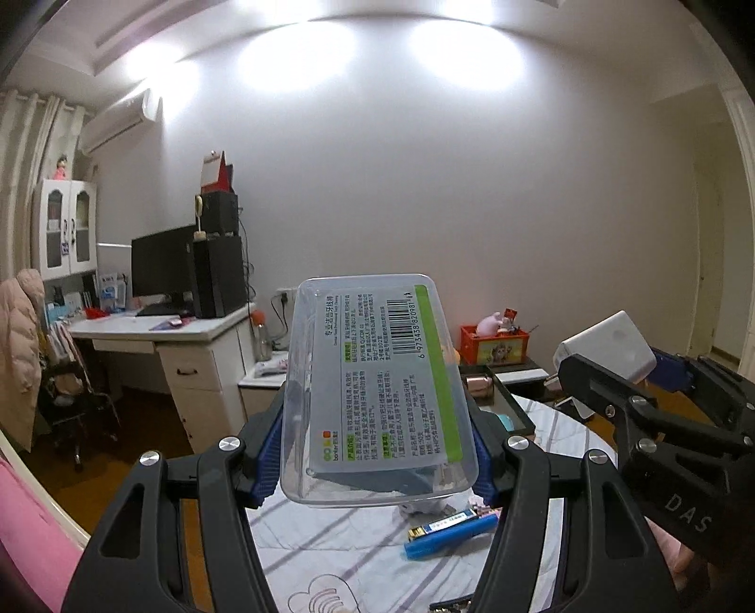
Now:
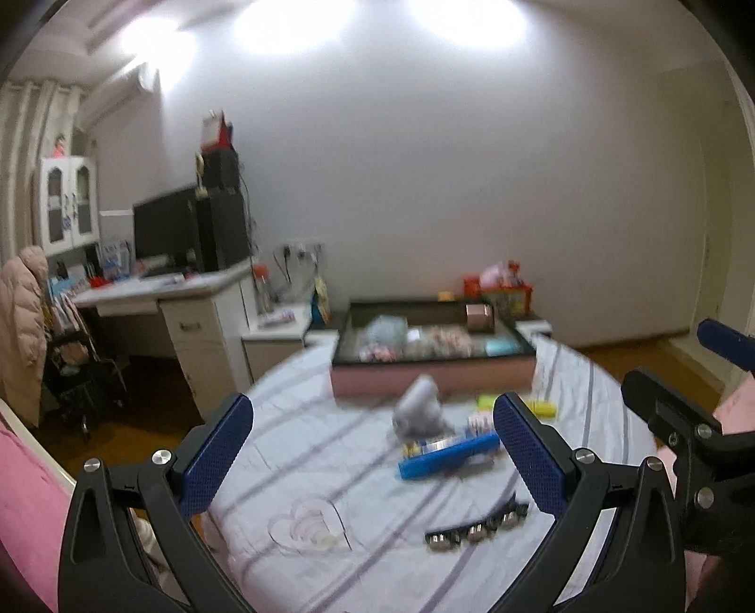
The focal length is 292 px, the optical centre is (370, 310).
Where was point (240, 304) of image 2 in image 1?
[237, 351]
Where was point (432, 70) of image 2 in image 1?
[432, 113]
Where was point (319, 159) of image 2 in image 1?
[318, 204]
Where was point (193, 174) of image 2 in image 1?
[192, 213]
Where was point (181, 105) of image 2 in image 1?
[182, 137]
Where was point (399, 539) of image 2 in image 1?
[407, 610]
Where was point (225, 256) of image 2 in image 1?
[223, 302]
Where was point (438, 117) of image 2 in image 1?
[438, 162]
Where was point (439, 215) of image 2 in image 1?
[437, 264]
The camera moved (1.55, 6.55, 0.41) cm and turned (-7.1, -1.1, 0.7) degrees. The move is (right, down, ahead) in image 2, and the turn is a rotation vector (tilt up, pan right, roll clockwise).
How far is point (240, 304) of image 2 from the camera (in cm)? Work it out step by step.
Same point in image 1: (237, 351)
Lens distortion: too large to triangulate
Depth by eye ≈ 124.5 cm
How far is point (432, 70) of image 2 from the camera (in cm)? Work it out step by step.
Same point in image 1: (432, 113)
Lens distortion: too large to triangulate
Depth by eye ≈ 112.1 cm
